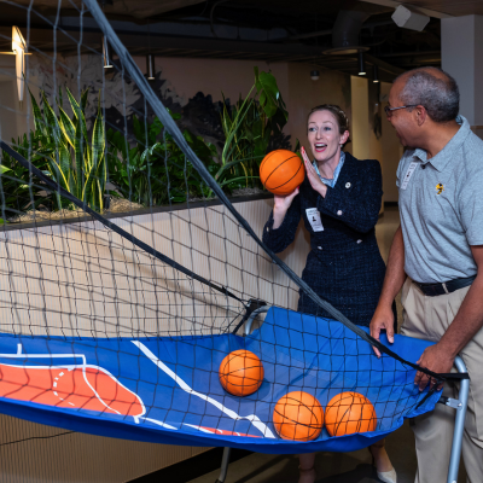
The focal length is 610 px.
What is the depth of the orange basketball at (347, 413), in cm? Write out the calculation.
Opposite edges: (324, 414), (376, 414)
Real size ≈ 14.3 cm
Apparent size = 376 - 324 = 52 px
Depth = focal length × real size / apparent size = 610 × 14.3 / 52 = 167.8 cm
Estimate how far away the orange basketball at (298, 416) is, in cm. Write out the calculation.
Opposite edges: (272, 417), (323, 417)
Real size ≈ 14.1 cm
Apparent size = 323 - 272 = 51 px
Depth = focal length × real size / apparent size = 610 × 14.1 / 51 = 168.6 cm
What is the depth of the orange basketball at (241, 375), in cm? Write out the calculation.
Opposite edges: (241, 349), (241, 396)
Real size ≈ 14.9 cm
Apparent size = 396 - 349 = 47 px
Depth = focal length × real size / apparent size = 610 × 14.9 / 47 = 193.4 cm
